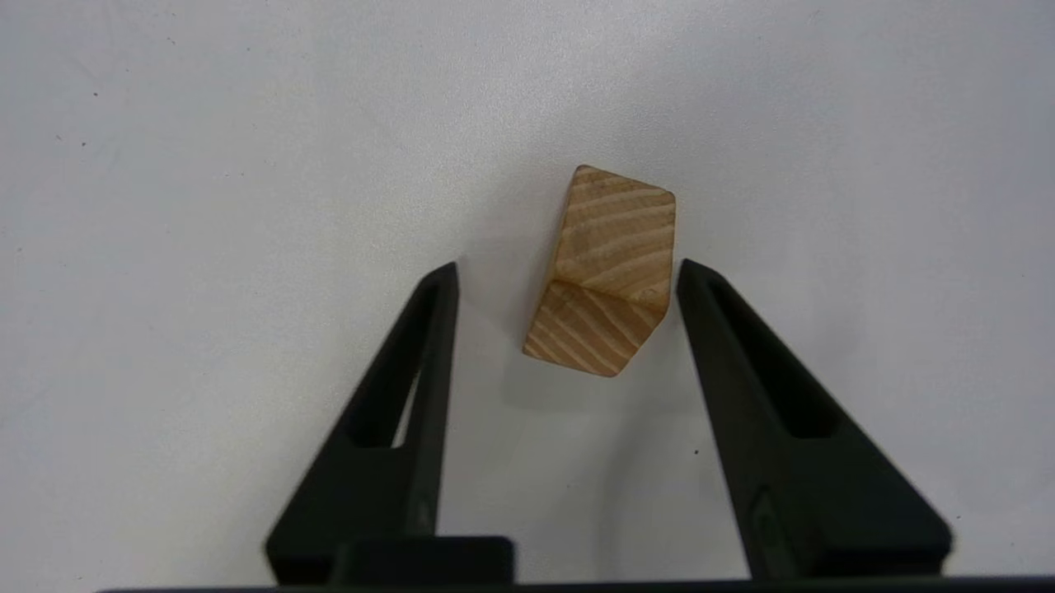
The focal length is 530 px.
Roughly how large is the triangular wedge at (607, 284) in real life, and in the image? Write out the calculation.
Physical size ≈ 4.7 cm
Edges: (582, 371), (638, 181)
Size in the image = √((638 - 582)² + (371 - 181)²) = 198 px
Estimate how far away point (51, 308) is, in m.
0.131
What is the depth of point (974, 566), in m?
0.144
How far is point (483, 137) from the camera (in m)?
0.123
